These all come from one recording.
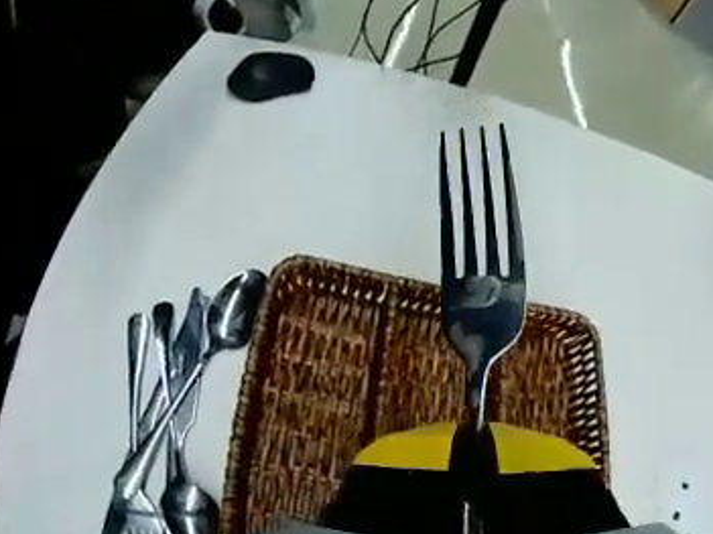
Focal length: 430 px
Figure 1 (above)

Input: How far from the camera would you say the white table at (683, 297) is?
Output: 394 mm
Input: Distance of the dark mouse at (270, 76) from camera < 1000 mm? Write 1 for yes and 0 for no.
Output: 1
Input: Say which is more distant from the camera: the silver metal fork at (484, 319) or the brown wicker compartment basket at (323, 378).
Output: The brown wicker compartment basket
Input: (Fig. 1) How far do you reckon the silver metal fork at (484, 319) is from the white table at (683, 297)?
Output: 424 mm
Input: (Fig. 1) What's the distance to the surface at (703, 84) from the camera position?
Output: 2515 mm
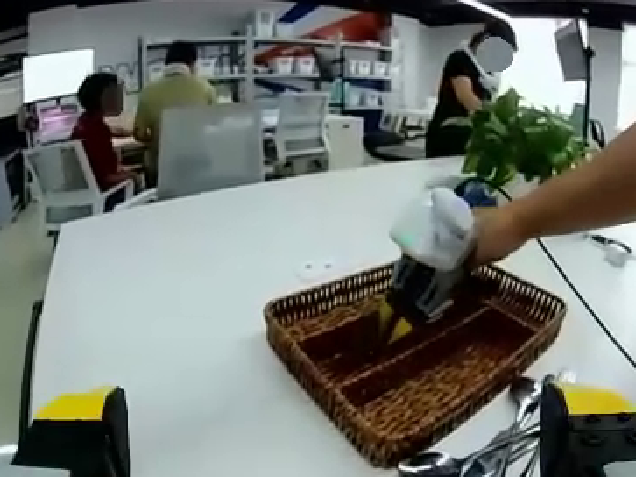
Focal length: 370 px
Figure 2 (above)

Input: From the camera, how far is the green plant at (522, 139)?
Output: 750 mm
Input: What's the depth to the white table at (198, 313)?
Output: 520 mm
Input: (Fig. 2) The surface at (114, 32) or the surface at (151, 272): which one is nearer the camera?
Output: The surface at (151, 272)
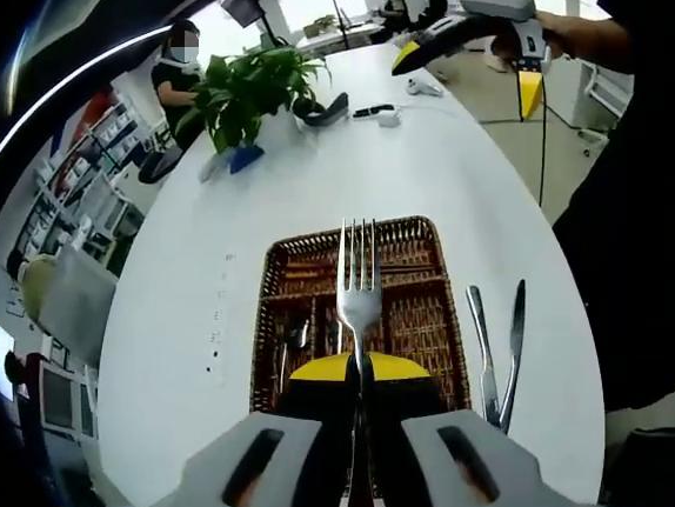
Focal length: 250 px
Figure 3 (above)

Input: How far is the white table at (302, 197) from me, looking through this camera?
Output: 508 mm
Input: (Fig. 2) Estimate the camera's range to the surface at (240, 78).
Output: 4649 mm
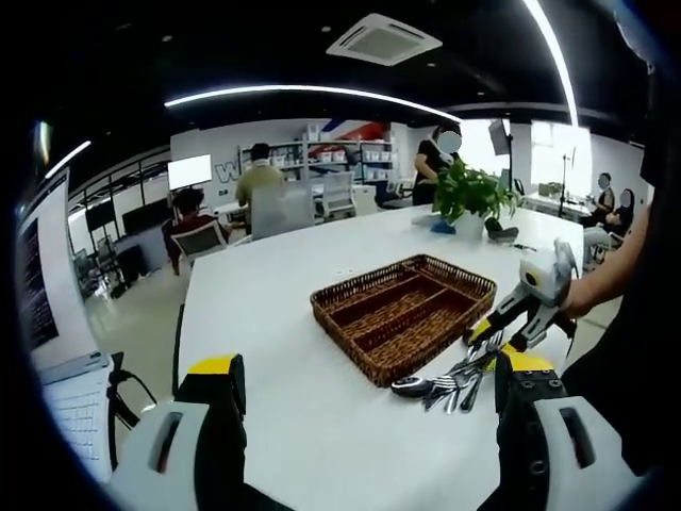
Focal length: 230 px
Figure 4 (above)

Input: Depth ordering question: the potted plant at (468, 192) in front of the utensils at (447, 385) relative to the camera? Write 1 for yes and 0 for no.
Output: 0
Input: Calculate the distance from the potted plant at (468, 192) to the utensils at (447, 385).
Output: 728 mm
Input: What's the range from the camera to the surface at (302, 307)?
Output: 505 mm
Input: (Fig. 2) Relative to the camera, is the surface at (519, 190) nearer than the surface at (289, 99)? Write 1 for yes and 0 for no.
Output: 1
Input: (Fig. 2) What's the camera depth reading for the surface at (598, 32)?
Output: 3584 mm
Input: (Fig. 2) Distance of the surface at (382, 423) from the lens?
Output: 338 mm
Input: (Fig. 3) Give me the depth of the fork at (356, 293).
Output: 144 mm
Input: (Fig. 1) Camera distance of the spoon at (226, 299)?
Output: 324 mm
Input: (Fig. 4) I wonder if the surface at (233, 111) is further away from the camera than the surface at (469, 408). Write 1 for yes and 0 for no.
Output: 1
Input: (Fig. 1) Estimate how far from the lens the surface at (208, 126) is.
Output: 423 mm
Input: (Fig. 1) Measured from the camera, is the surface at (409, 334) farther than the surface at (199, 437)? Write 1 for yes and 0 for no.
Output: 1
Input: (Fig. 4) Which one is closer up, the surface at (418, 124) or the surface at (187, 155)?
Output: The surface at (187, 155)
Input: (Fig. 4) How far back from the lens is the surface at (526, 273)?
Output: 246 mm
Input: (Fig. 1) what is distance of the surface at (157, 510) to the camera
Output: 245 mm
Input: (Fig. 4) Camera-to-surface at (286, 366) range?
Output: 336 mm
